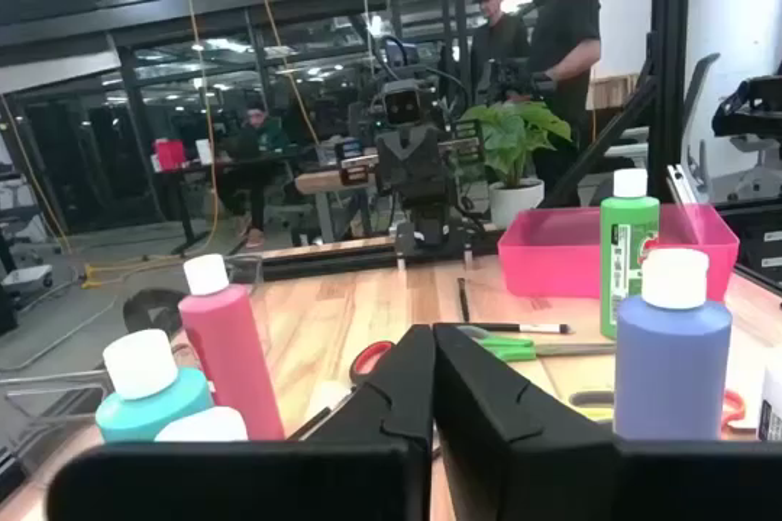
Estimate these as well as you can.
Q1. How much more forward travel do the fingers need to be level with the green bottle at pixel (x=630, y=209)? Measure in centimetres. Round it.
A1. 32 cm ahead.

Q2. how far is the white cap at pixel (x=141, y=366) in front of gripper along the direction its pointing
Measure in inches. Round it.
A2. 3 in along the approach axis.

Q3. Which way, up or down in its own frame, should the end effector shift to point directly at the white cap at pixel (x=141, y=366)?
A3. Move down.

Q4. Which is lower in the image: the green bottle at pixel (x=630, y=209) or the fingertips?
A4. In the image, the fingertips appear lower than the green bottle at pixel (x=630, y=209).

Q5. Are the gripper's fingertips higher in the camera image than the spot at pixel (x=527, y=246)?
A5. No.

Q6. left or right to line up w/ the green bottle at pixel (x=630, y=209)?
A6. Looks like right.

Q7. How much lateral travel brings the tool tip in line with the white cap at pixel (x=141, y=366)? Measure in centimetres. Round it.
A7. 13 cm left, more or less.

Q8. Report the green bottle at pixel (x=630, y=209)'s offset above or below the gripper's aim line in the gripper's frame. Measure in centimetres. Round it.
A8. Move the gripper 4 cm down.

